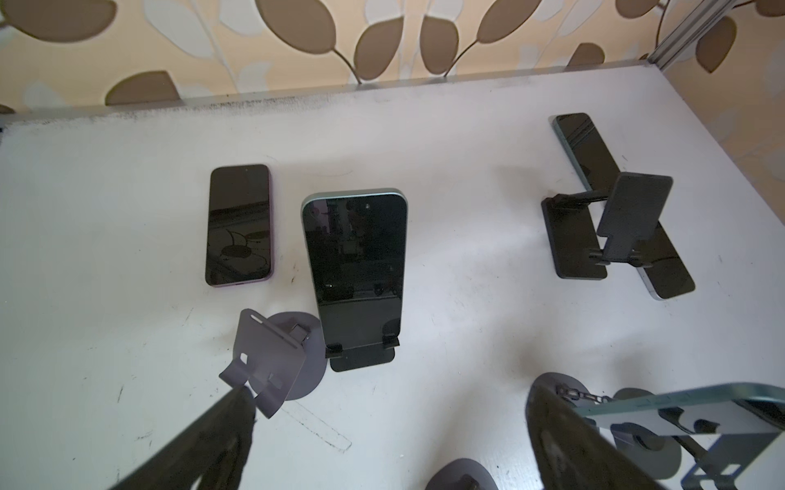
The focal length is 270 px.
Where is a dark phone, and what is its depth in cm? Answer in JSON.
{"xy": [238, 218], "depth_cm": 33.2}
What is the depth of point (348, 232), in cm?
18.9
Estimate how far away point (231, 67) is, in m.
0.40
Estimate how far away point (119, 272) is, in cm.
29.9
